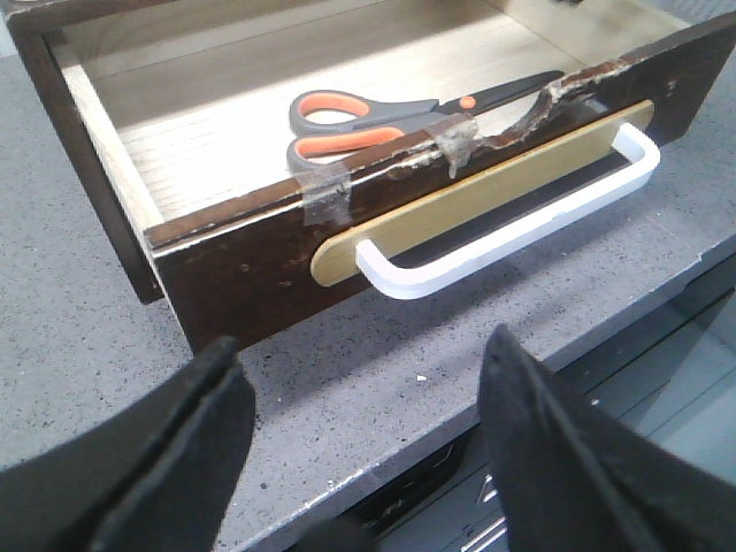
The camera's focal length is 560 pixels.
[request] For this image, determine the depth of the drawer located at <263, 269>.
[reply] Looks like 21.7 centimeters.
[request] Less than 10 centimeters between the lens and point <501, 246>? Return a boolean.
[reply] false
[request] Report the depth value at point <626, 137>.
[reply] Looks like 28.4 centimeters.
[request] Distance from camera: which is greater, point <526, 87> or point <391, 283>?
[reply] My answer is point <526, 87>.
[request] Tell me the distance from the camera to point <314, 265>.
[reply] Somewhere near 22.8 centimeters.
[request] Can you tell me which is farther away, point <625, 182> or point <168, 97>?
[reply] I'd go with point <168, 97>.
